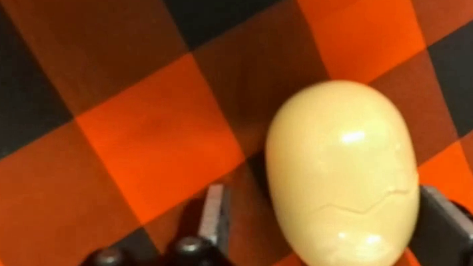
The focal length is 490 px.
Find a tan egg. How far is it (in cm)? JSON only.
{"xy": [342, 165], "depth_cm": 13.2}
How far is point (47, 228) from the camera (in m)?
0.148
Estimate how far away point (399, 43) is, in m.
0.177
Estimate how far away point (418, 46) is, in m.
0.180
